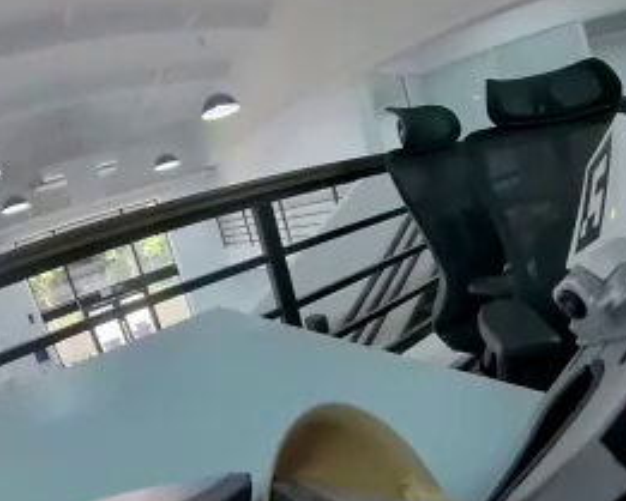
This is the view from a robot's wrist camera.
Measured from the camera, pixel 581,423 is 0.12 meters away.
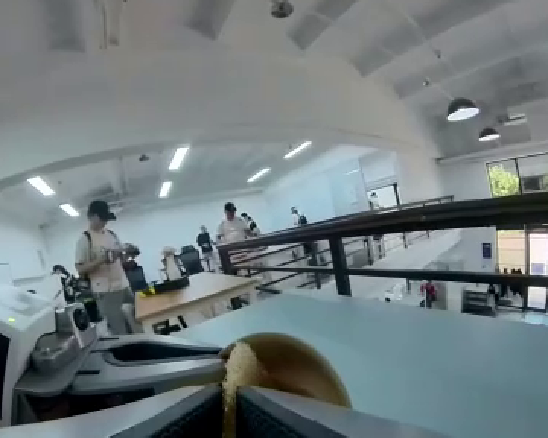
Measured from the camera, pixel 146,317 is 1.05 meters away.
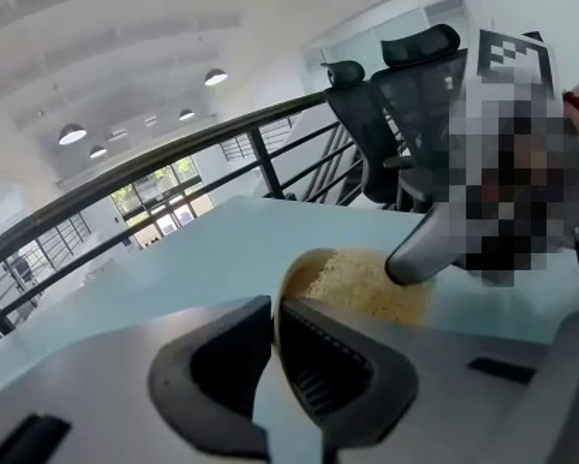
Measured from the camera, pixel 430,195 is 0.38 meters away.
